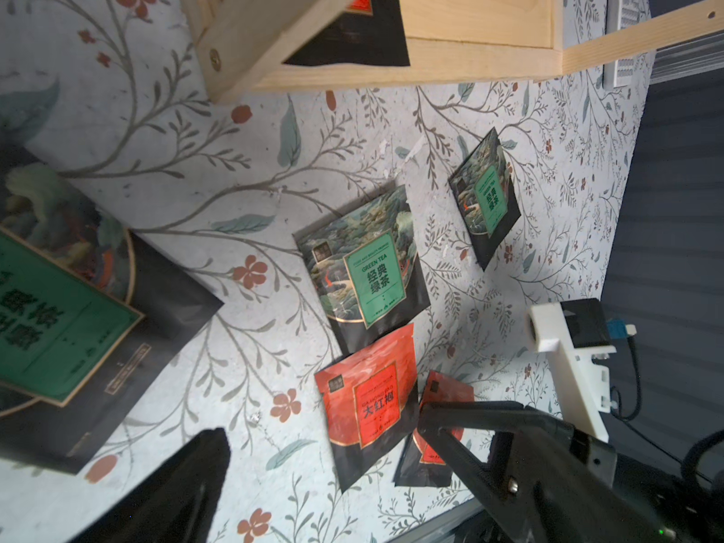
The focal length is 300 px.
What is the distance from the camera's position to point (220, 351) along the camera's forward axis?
145 millimetres

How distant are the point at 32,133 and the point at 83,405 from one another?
0.293ft

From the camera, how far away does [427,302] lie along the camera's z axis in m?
0.23

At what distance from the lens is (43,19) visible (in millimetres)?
97

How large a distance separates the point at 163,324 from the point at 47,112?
0.08m

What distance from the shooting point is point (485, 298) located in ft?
0.95

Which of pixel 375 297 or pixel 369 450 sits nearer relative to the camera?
pixel 375 297

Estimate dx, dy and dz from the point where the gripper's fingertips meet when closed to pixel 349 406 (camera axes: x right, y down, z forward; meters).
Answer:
(-0.010, 0.030, 0.099)

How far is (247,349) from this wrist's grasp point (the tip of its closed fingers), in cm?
8.3

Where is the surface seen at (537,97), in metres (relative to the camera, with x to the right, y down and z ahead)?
(0.175, -0.162, 0.299)

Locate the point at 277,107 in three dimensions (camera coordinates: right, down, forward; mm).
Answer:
(-40, -73, 145)

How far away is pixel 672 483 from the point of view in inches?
7.00

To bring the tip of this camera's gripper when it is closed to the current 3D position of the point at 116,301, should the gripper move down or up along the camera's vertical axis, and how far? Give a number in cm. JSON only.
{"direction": "up", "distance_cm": 4.0}

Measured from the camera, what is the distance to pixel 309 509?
7.55 inches

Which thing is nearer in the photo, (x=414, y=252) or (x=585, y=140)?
(x=414, y=252)

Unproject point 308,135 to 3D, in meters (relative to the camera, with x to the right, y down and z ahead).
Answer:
(-0.027, -0.065, 0.157)

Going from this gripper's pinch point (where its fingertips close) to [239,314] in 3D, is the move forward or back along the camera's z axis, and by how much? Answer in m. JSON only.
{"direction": "forward", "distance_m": 0.052}

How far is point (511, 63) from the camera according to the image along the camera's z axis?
0.22 m

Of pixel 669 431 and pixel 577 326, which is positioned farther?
pixel 669 431

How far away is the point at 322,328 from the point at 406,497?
0.18m

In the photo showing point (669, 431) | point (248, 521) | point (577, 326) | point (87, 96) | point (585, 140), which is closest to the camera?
point (87, 96)

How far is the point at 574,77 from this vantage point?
34.6cm

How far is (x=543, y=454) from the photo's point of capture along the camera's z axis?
0.08m

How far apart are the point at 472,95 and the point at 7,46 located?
0.25 meters

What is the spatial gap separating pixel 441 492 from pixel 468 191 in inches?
10.29

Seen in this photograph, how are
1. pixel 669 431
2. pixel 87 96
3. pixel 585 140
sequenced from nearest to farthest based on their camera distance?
pixel 87 96, pixel 585 140, pixel 669 431

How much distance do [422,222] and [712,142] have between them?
2.184ft
